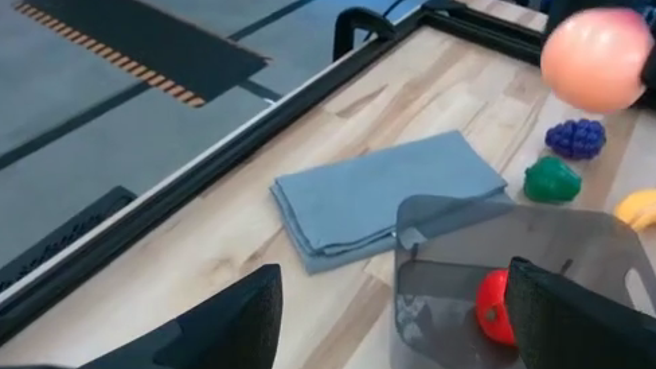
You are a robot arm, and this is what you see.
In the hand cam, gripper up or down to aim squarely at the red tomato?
down

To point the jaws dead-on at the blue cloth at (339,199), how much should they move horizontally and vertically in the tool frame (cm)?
left 2.3cm, then down 9.2cm

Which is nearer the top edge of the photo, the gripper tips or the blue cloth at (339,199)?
the blue cloth at (339,199)

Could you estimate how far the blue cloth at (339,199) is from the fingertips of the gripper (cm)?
approximately 33.8cm

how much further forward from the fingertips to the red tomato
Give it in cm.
approximately 19.6cm

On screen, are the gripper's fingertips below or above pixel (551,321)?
above

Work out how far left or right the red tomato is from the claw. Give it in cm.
right 9.9cm

